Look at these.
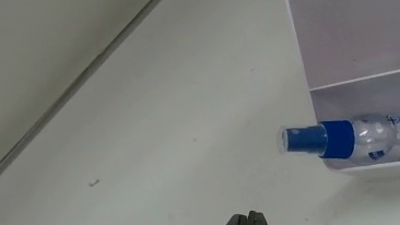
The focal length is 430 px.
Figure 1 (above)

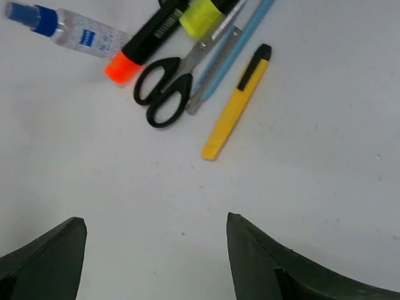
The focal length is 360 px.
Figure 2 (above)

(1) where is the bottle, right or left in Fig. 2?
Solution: left
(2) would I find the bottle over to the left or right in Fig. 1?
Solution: right
